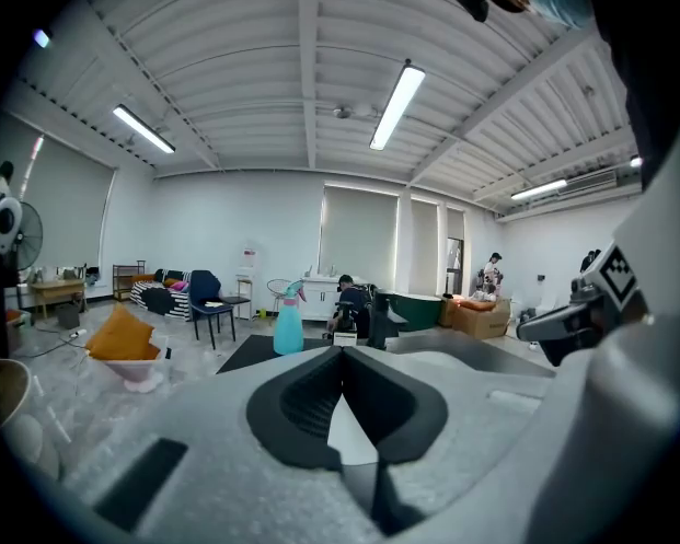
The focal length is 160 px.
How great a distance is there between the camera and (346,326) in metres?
0.463

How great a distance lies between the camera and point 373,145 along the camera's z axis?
1812mm

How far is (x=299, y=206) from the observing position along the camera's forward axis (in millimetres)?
2925

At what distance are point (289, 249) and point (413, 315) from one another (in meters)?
2.479

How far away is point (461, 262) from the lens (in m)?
3.676

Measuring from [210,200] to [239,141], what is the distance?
1.294 m

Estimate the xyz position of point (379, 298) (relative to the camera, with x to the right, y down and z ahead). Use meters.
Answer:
(0.118, 0.079, 0.486)

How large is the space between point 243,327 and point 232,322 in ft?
1.580

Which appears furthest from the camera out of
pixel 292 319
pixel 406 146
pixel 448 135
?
pixel 406 146

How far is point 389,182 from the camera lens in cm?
315.9

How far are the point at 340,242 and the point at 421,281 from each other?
1947 mm

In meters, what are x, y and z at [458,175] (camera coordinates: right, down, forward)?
(2.405, -1.946, 2.632)

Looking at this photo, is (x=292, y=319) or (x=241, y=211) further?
(x=241, y=211)

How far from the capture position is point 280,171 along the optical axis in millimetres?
2844

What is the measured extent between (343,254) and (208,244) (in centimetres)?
263.0

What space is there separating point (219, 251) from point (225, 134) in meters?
2.051

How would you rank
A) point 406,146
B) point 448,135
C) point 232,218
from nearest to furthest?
point 448,135 < point 406,146 < point 232,218

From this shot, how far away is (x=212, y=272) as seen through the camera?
269.3 cm

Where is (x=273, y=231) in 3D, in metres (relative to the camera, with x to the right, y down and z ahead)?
(-1.225, -0.739, 2.859)

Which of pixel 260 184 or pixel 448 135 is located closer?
pixel 448 135

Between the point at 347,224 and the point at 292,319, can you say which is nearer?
the point at 292,319

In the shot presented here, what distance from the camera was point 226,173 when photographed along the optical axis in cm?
266.2

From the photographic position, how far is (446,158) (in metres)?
2.217
